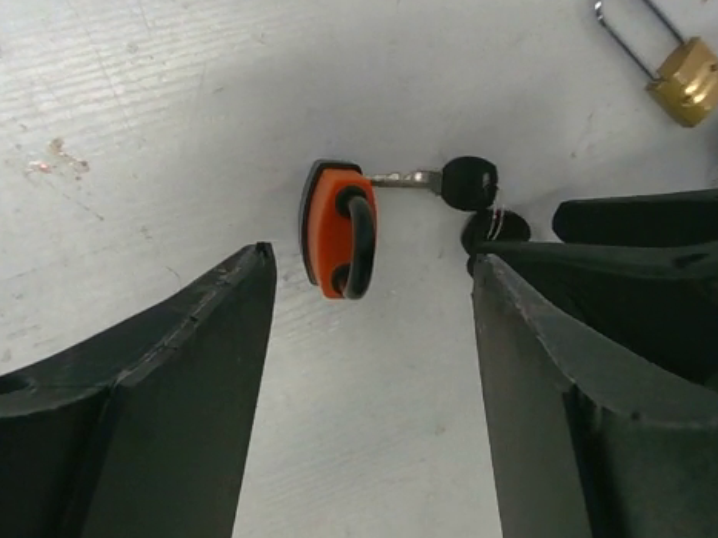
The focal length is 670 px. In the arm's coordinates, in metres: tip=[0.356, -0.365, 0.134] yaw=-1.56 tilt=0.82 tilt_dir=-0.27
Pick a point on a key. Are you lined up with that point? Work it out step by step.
Key: at (462, 183)
Where the gripper would land, going straight down: (317, 215)
Error right in the picture ≈ 0.063 m
Error up in the picture ≈ 0.005 m
Picture right, in the arm's axes = (cos(yaw), sin(yaw)) = (cos(-1.56), sin(-1.56)) = (0.011, -1.000)
Picture up, in the arm's axes = (-sin(yaw), cos(yaw)) = (1.000, 0.011)
Move = error right * picture right + error up * picture up = 0.063 * (0.011, -1.000) + 0.005 * (1.000, 0.011) = (0.006, -0.063) m
Target = tip + move = (0.356, -0.365) + (0.006, -0.063) = (0.362, -0.428) m
Length of the move = sqrt(0.006^2 + (-0.063)^2) = 0.063 m
Lined up (within 0.02 m)? 0.063 >= 0.02, so no
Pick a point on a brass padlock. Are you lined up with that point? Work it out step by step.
Brass padlock: at (688, 86)
Where the gripper would land, going straight down: (317, 215)
Error right in the picture ≈ 0.161 m
Error up in the picture ≈ 0.045 m
Picture right, in the arm's axes = (cos(yaw), sin(yaw)) = (cos(-1.56), sin(-1.56)) = (0.011, -1.000)
Picture up, in the arm's axes = (-sin(yaw), cos(yaw)) = (1.000, 0.011)
Move = error right * picture right + error up * picture up = 0.161 * (0.011, -1.000) + 0.045 * (1.000, 0.011) = (0.047, -0.161) m
Target = tip + move = (0.356, -0.365) + (0.047, -0.161) = (0.403, -0.526) m
Length of the move = sqrt(0.047^2 + (-0.161)^2) = 0.168 m
Lined up (within 0.02 m)? 0.168 >= 0.02, so no
